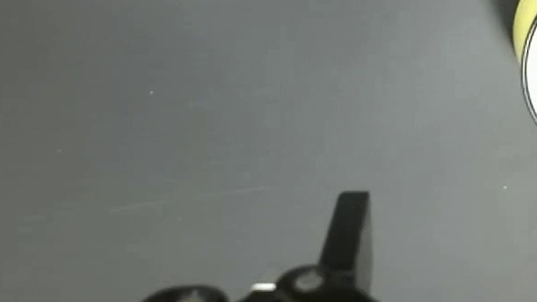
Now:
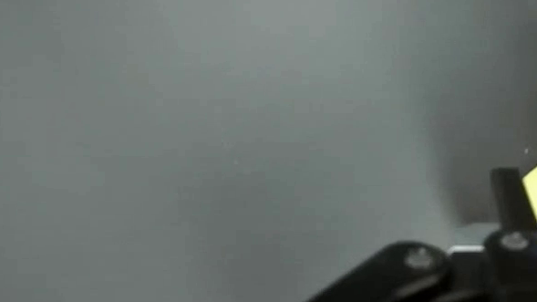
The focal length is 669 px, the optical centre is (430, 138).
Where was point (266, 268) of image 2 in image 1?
[343, 23]
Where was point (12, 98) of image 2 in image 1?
out of view
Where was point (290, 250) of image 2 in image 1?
[361, 11]
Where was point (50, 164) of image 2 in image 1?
out of view
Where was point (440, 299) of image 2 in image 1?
on the gripper
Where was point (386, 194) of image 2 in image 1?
out of view
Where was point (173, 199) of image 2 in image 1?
out of view
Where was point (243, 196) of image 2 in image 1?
out of view
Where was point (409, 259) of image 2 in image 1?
on the gripper
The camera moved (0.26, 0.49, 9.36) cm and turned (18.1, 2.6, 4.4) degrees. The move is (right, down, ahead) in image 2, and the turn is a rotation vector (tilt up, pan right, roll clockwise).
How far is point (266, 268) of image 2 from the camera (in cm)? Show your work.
In image 1: (343, 23)
Lens distortion: small
Without the rotation = (343, 23) rotated by (-18.1, -2.6, -4.4) degrees = (312, 244)
Disparity in x = 312 - 266 = 46 px
Pixels from centre = 312 - 430 = -118 px
Depth = (focal length × move right - pixels from centre × move ahead) / disparity = (669 × 0.26 - (-118) × 9.36) / 46 = (173.94 - (-1104.48)) / 46 = 1278.42 / 46 = 27.8 cm
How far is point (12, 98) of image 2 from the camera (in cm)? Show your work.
In image 1: out of view, so can't triangulate
Depth ≈ 27.2 cm
